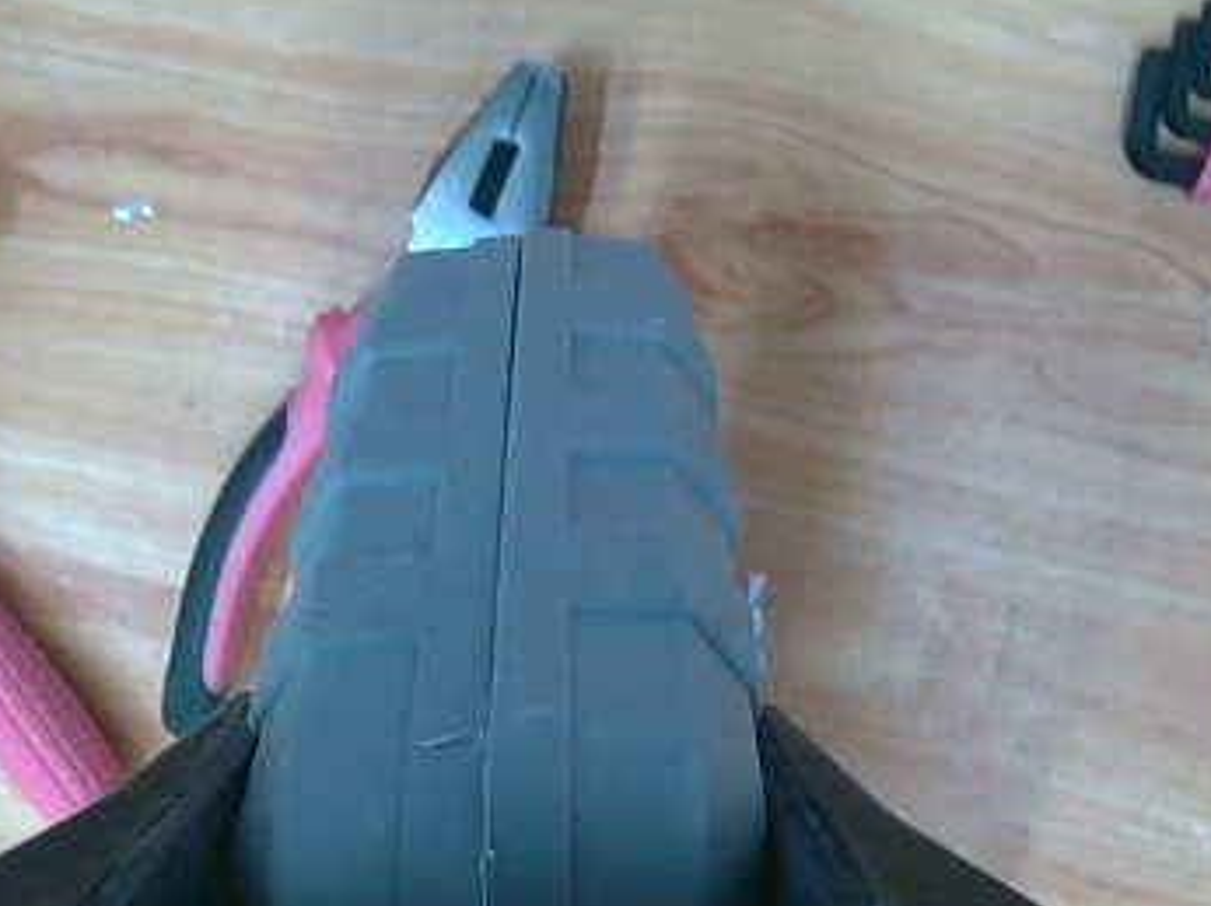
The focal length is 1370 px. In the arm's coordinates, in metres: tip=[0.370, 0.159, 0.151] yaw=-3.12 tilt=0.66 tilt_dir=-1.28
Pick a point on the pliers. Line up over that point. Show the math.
Pliers: at (491, 187)
Where the gripper would land: (512, 740)
Error right in the image ≈ -0.032 m
Error up in the image ≈ 0.063 m
Image right, in the arm's axes = (cos(yaw), sin(yaw)) = (cos(-3.12), sin(-3.12)) = (-1.000, -0.022)
Image up, in the arm's axes = (-sin(yaw), cos(yaw)) = (0.022, -1.000)
Move = error right · image right + error up · image up = -0.032 · (-1.000, -0.022) + 0.063 · (0.022, -1.000) = (0.033, -0.062) m
New position = tip + move = (0.370, 0.159) + (0.033, -0.062) = (0.403, 0.097) m
Length of the move = √(0.033² + (-0.062)²) = 0.070 m
Lined up already (within 0.02 m)? 0.070 ≥ 0.02, so no
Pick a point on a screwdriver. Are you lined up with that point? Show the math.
Screwdriver: at (8, 690)
Where the gripper would land: (512, 740)
Error right in the image ≈ -0.142 m
Error up in the image ≈ -0.044 m, ignoring height (the point only appears above the landing spot because of the viewpoint)
Image right, in the arm's axes = (cos(yaw), sin(yaw)) = (cos(-3.12), sin(-3.12)) = (-1.000, -0.022)
Image up, in the arm's axes = (-sin(yaw), cos(yaw)) = (0.022, -1.000)
Move = error right · image right + error up · image up = -0.142 · (-1.000, -0.022) + (-0.044) · (0.022, -1.000) = (0.141, 0.047) m
New position = tip + move = (0.370, 0.159) + (0.141, 0.047) = (0.511, 0.206) m
Length of the move = √(0.141² + 0.047²) = 0.149 m
Lined up (within 0.02 m)? 0.149 ≥ 0.02, so no
